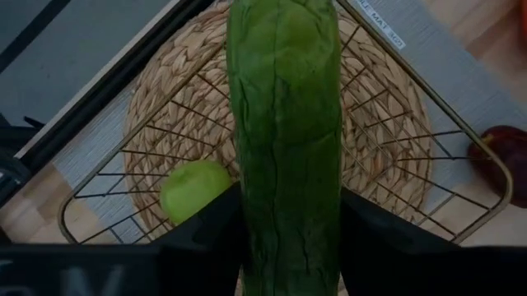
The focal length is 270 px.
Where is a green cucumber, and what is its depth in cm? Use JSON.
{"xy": [283, 123], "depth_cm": 7.0}
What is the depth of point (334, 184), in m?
0.08
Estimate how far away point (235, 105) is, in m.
0.07
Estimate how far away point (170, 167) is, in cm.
33.6
